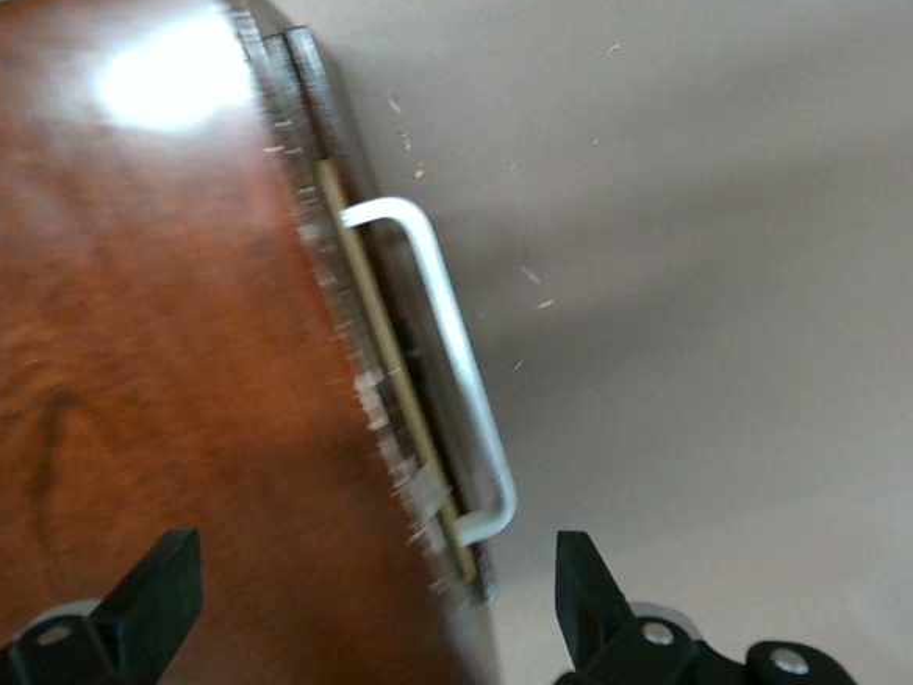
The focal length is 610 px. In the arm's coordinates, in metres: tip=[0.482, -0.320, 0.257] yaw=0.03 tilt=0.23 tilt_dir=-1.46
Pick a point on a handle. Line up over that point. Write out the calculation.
Handle: at (480, 524)
Where the gripper would land: (384, 446)
Gap right in the picture ≈ 0.042 m
Gap up in the picture ≈ -0.075 m
Picture right, in the arm's axes = (cos(yaw), sin(yaw)) = (cos(0.03), sin(0.03)) = (1.000, 0.030)
Picture up, in the arm's axes = (-sin(yaw), cos(yaw)) = (-0.030, 1.000)
Move = gap right × picture right + gap up × picture up = 0.042 × (1.000, 0.030) + (-0.075) × (-0.030, 1.000) = (0.044, -0.074) m
Target = tip + move = (0.482, -0.320) + (0.044, -0.074) = (0.526, -0.394) m
Length of the move = √(0.044² + (-0.074)²) = 0.086 m
Already lined up (within 0.02 m)? 0.086 ≥ 0.02, so no
